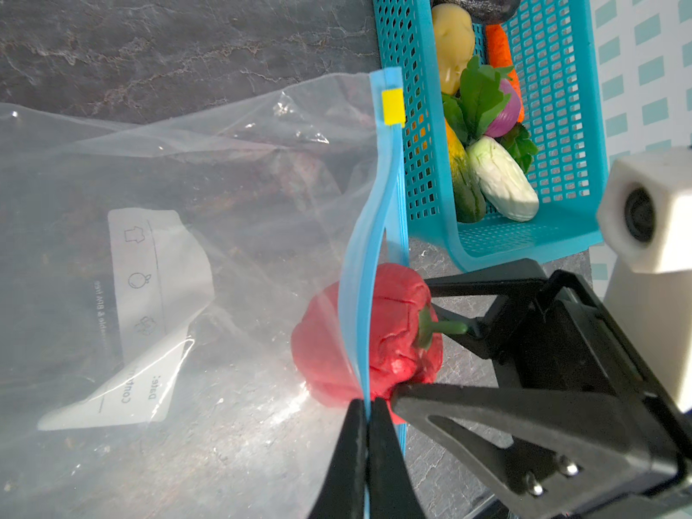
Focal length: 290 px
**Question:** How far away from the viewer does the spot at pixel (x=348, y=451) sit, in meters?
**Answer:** 0.071m

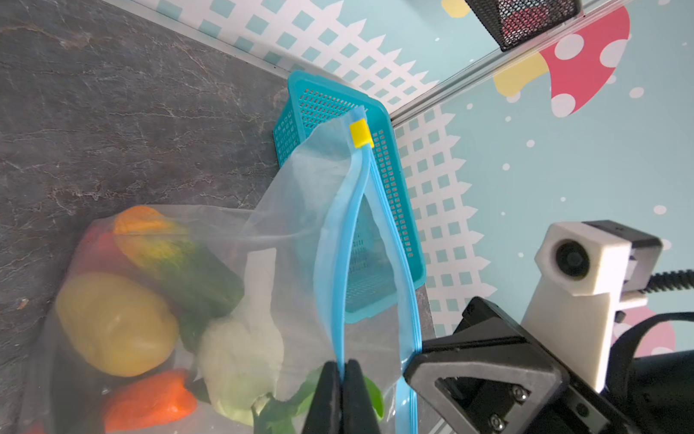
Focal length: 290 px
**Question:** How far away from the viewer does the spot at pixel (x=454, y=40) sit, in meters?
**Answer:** 0.624m

